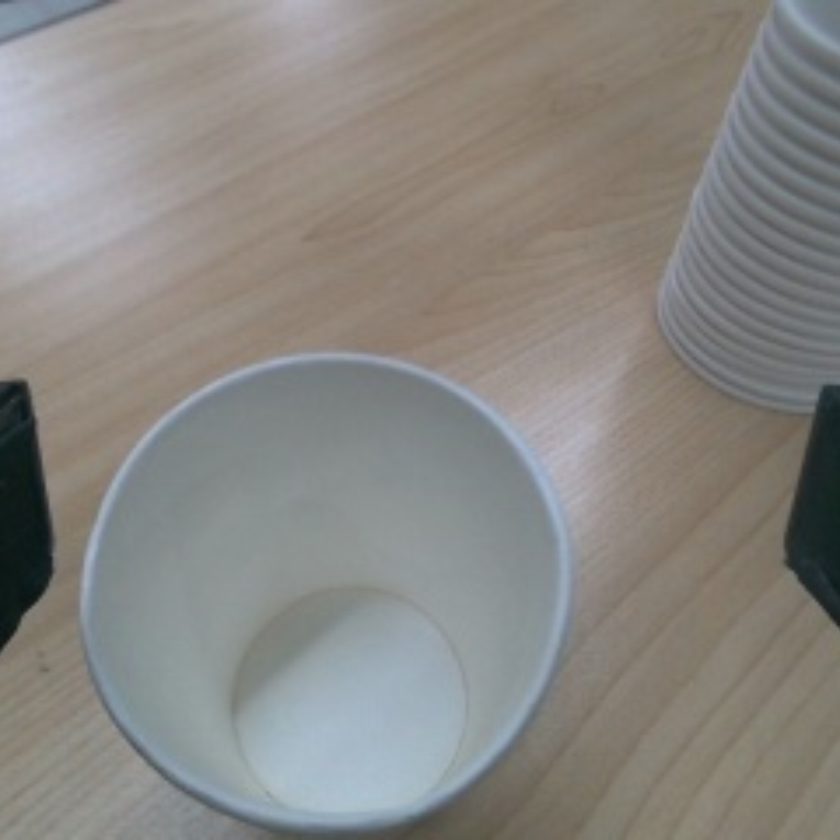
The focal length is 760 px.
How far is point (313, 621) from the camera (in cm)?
18.6
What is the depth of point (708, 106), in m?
0.310
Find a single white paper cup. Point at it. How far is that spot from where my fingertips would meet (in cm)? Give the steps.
Where the fingertips would meet: pixel (435, 470), depth ≈ 11.4 cm
Single white paper cup: pixel (330, 579), depth ≈ 18.6 cm
Ahead = object depth - fingertip depth = 18.6 - 11.4 = 7.2 cm
Right of the fingertips ≈ -1.9 cm
Down from the fingertips ≈ 3.1 cm
Straight-line distance = √(ahead² + right² + down²) = √(7.2² + (-1.9)² + 3.1²) = 8.1 cm
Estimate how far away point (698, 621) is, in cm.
18.4
